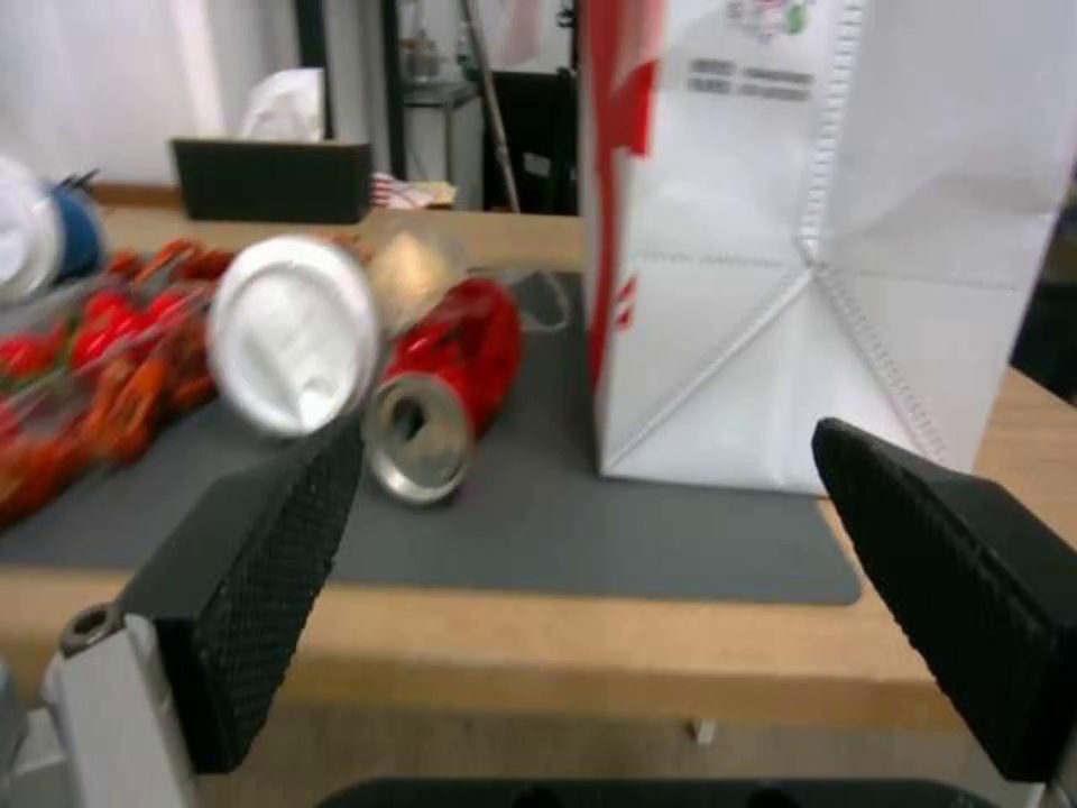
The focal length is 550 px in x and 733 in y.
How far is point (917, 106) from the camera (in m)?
0.240
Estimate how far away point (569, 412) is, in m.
0.365
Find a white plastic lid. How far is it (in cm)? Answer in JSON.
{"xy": [293, 312], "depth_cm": 30.0}
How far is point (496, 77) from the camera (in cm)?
277.9
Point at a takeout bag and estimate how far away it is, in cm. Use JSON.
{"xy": [820, 194], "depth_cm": 25.7}
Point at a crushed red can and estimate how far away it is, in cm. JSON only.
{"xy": [454, 366], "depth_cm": 28.1}
